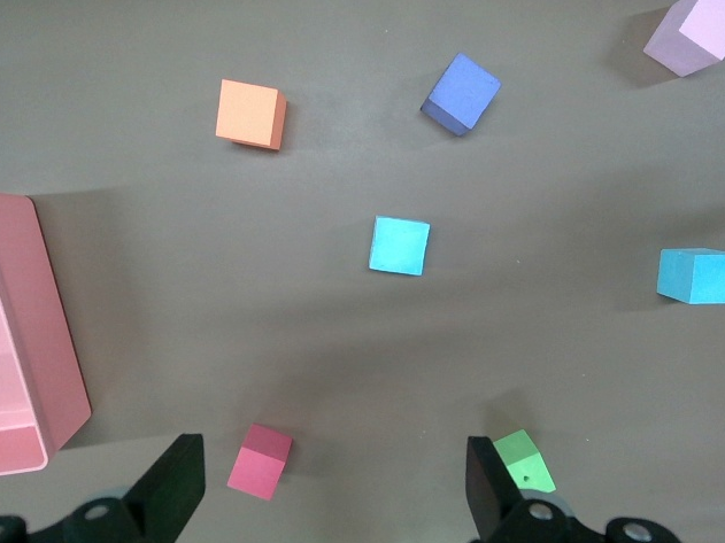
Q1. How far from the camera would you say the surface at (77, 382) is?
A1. The surface at (77, 382) sits about 57.8 cm away.

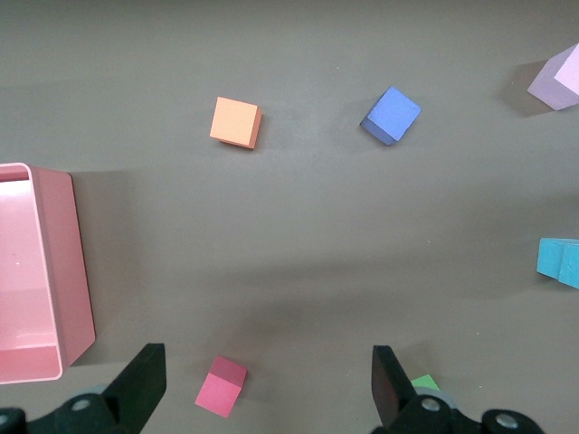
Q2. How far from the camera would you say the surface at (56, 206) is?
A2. The surface at (56, 206) sits about 53.0 cm away.

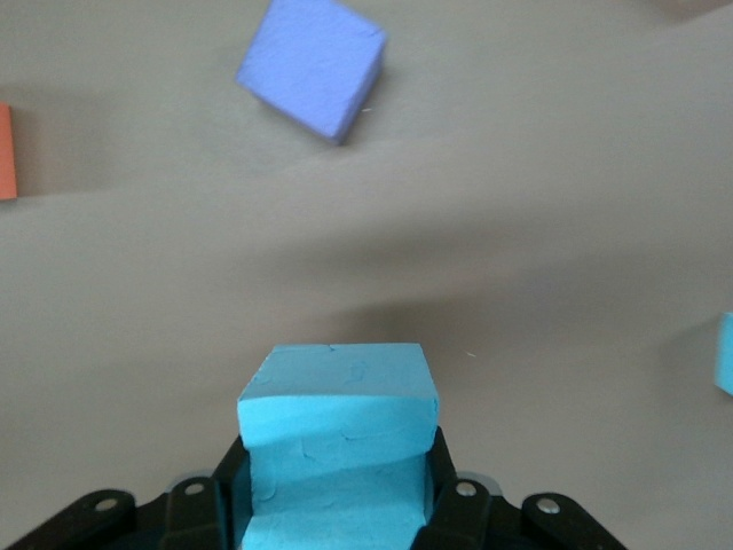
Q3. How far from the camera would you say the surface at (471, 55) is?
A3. The surface at (471, 55) sits about 28.1 cm away.

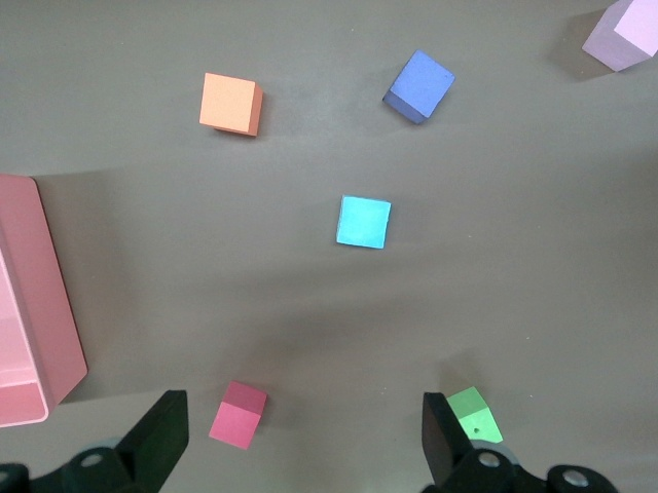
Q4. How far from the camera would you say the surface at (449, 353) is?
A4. The surface at (449, 353) sits about 60.7 cm away.

